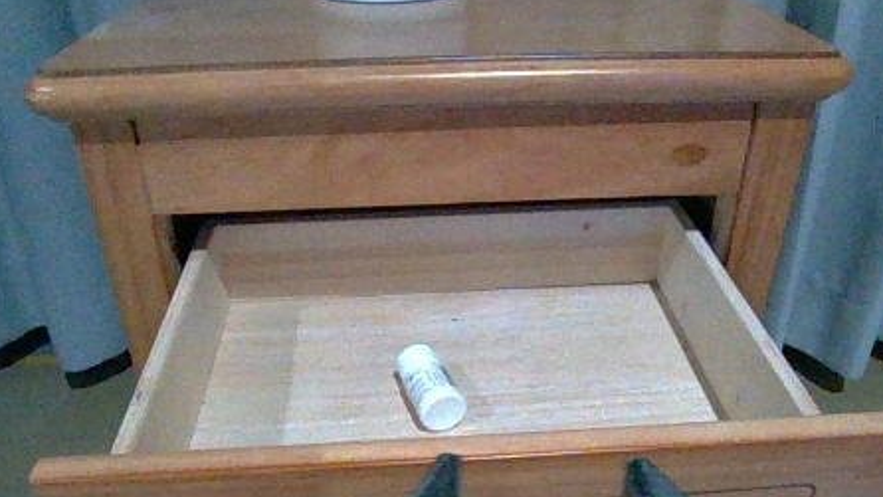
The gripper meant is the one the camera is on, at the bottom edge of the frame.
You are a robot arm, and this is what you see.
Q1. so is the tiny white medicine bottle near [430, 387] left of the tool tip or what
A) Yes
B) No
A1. A

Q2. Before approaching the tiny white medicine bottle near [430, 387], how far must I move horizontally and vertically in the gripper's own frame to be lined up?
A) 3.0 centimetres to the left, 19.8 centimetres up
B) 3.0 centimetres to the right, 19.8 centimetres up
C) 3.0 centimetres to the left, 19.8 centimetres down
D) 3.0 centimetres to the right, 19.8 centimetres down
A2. C

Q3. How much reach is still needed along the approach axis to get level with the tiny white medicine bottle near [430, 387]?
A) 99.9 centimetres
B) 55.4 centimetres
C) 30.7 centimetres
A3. C

